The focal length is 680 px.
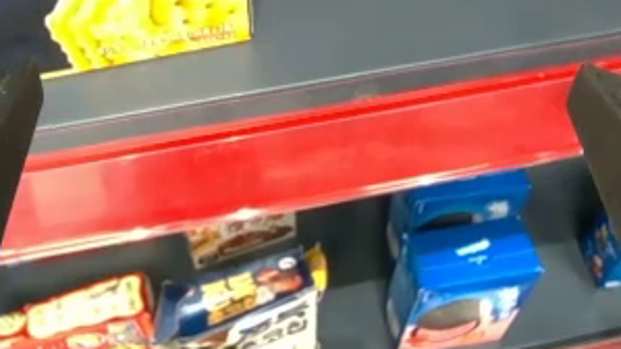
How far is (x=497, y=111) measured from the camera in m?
0.270

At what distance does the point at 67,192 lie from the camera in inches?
9.79

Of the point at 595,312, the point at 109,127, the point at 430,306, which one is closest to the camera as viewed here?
the point at 109,127

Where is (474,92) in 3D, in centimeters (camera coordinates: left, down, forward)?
(-6.2, -3.2, 26.4)

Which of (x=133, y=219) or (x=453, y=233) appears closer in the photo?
(x=133, y=219)

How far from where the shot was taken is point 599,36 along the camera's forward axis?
27.5cm

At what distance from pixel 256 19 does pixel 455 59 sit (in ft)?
0.264

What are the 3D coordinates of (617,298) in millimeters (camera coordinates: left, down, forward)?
(-281, 112, 661)

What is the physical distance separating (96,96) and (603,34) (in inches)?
7.82

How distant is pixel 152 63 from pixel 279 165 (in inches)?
2.50

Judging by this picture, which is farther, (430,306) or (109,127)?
(430,306)

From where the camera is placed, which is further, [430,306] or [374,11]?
[430,306]

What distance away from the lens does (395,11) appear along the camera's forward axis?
0.918 feet

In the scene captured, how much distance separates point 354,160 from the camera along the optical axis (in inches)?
10.61

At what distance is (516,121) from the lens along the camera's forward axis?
0.903 feet

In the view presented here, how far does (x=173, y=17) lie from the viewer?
246 mm

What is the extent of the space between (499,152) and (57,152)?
0.175 metres

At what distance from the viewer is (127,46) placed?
0.252 meters

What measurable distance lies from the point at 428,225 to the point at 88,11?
1.254 ft

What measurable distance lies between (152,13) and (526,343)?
0.509 meters

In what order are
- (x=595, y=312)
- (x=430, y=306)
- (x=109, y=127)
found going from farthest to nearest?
(x=595, y=312)
(x=430, y=306)
(x=109, y=127)

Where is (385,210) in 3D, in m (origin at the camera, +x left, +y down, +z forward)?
(-0.073, 0.035, 0.688)

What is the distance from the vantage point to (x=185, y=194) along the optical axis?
10.32 inches
